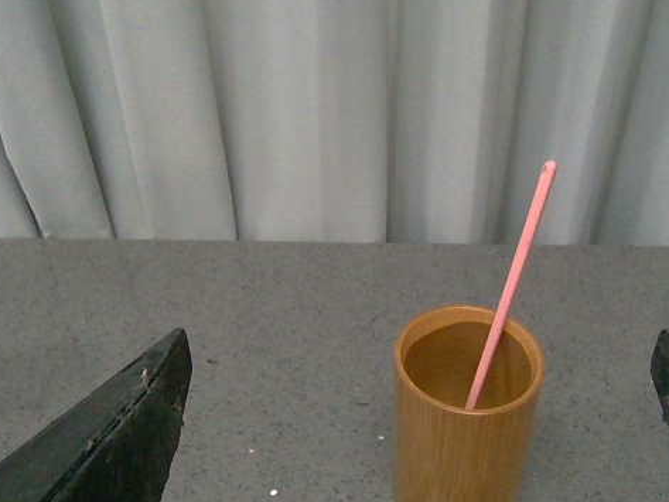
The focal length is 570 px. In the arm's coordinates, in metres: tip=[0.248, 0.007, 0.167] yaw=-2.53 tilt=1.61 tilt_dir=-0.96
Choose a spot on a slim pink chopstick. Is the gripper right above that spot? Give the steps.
Slim pink chopstick: pixel (508, 284)
Spot straight below the gripper: below the image
Gap right in the image ≈ 0.067 m
Gap up in the image ≈ 0.174 m
Image right, in the arm's axes = (cos(yaw), sin(yaw)) = (cos(-2.53), sin(-2.53)) = (-0.819, -0.574)
Image up, in the arm's axes = (-sin(yaw), cos(yaw)) = (0.574, -0.819)
Move = gap right × image right + gap up × image up = 0.067 × (-0.819, -0.574) + 0.174 × (0.574, -0.819) = (0.045, -0.181) m
Goal = tip + move = (0.248, 0.007) + (0.045, -0.181) = (0.293, -0.174) m
Distance to move = √(0.045² + (-0.181)²) = 0.187 m
Lined up (within 0.02 m)? 0.187 ≥ 0.02, so no
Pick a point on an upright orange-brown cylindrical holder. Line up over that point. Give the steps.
Upright orange-brown cylindrical holder: pixel (466, 467)
Spot straight below the gripper: below the image
Gap right in the image ≈ 0.040 m
Gap up in the image ≈ 0.123 m
Image right, in the arm's axes = (cos(yaw), sin(yaw)) = (cos(-2.53), sin(-2.53)) = (-0.819, -0.574)
Image up, in the arm's axes = (-sin(yaw), cos(yaw)) = (0.574, -0.819)
Move = gap right × image right + gap up × image up = 0.040 × (-0.819, -0.574) + 0.123 × (0.574, -0.819) = (0.038, -0.124) m
Goal = tip + move = (0.248, 0.007) + (0.038, -0.124) = (0.286, -0.117) m
Distance to move = √(0.038² + (-0.124)²) = 0.130 m
Already lined up (within 0.02 m)? 0.130 ≥ 0.02, so no
